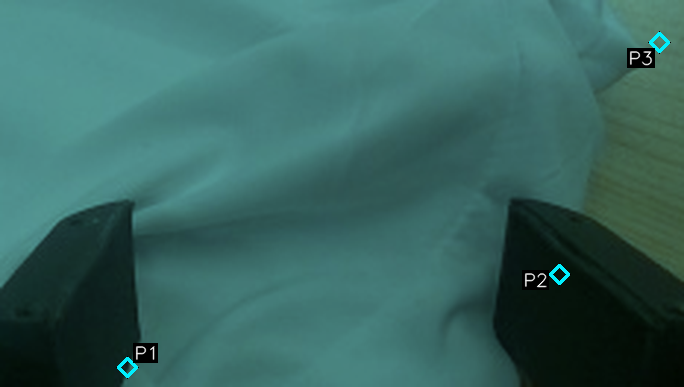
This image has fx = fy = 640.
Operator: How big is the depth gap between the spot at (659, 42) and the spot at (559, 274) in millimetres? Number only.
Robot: 66
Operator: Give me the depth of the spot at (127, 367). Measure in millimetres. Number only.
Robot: 84
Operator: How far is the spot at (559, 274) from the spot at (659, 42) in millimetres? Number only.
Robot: 88
